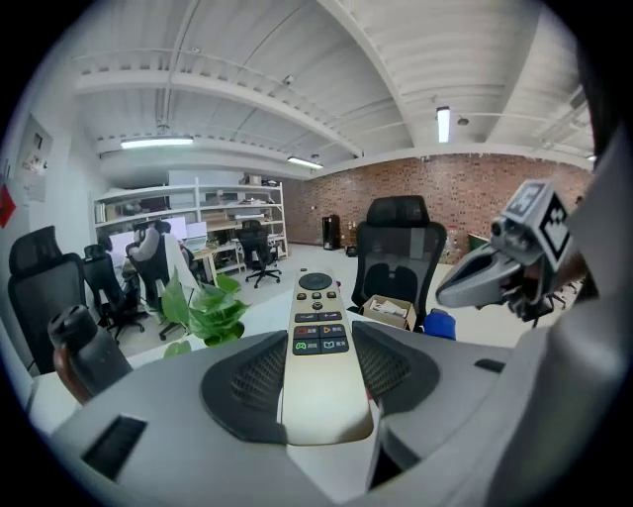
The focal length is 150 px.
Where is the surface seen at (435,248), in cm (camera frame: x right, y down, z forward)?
(59.7, -1.2, 64.5)

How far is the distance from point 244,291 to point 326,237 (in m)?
3.117

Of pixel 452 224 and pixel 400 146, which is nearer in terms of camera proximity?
pixel 452 224

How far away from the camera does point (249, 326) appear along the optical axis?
15.97 inches

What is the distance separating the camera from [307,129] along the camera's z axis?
2585mm

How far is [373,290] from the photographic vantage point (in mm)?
888

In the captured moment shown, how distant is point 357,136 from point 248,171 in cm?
295.7

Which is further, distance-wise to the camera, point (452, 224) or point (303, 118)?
point (452, 224)

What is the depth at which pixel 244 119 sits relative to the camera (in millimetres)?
1934

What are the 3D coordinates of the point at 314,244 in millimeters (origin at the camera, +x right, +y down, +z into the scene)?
(-159, -229, 5350)

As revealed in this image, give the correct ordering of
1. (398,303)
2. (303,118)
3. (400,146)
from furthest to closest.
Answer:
(400,146)
(303,118)
(398,303)

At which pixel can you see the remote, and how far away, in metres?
(318, 337), 0.090 metres

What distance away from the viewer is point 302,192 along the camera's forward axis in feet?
17.483

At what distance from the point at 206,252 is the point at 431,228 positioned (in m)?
2.381

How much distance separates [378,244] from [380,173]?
12.327 ft

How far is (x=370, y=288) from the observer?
90.2 centimetres

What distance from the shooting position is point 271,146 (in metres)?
3.118

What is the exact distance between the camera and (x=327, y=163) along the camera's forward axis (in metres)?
4.531
